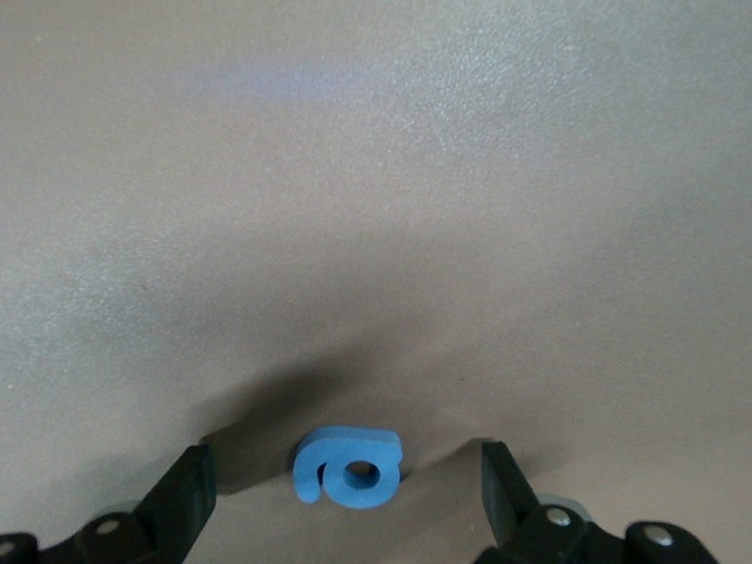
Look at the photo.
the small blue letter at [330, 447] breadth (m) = 0.032
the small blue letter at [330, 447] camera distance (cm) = 13.8
